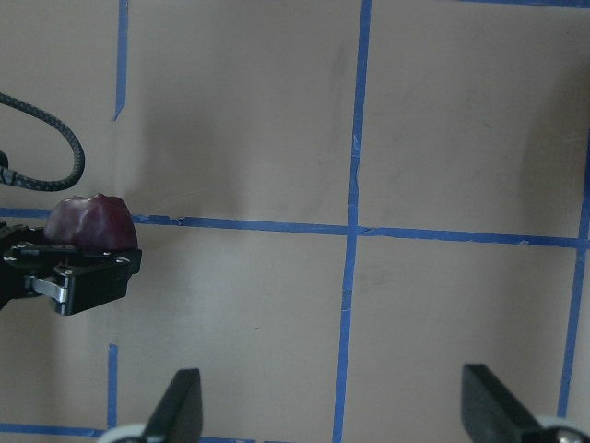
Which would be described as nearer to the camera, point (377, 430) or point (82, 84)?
point (82, 84)

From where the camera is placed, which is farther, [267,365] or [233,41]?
[267,365]

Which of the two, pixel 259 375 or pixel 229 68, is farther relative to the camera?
pixel 259 375

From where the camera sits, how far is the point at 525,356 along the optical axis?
1.492 ft

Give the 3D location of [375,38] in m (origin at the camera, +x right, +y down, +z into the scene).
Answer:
(0.078, -0.182, 0.427)

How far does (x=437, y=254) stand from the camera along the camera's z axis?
44.6 cm

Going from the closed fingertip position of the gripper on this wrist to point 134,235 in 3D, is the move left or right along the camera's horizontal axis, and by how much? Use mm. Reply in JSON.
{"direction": "left", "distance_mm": 156}

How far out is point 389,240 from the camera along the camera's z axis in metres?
0.446

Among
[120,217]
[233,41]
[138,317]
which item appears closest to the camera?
[120,217]

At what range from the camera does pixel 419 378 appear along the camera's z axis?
0.459 meters

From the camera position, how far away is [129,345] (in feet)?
1.515

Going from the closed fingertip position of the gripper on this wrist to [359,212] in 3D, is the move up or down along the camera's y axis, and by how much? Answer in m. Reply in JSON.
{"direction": "up", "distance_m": 0.067}

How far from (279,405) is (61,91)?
15.78 inches

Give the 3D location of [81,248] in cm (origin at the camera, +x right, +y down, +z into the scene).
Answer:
(-17.5, 2.2, 34.8)

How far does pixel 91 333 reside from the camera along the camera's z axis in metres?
0.461

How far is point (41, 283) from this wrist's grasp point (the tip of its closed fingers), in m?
0.234

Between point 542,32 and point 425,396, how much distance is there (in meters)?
0.392

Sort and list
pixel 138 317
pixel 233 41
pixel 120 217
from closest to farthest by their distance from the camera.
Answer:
pixel 120 217, pixel 233 41, pixel 138 317

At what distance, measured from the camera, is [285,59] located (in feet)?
1.412

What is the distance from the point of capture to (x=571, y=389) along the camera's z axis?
0.457 meters

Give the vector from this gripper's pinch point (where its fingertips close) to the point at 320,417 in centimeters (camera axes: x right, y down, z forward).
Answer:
(1.4, 15.5, 30.5)

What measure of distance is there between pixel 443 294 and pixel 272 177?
0.217 m

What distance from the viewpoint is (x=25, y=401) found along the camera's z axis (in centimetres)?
47.0

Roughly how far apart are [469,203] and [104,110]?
38.6 cm

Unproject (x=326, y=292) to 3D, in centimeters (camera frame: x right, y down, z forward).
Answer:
(3.2, 7.4, 45.2)

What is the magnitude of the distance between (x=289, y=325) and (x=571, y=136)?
0.348 m

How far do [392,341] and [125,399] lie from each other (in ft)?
0.971
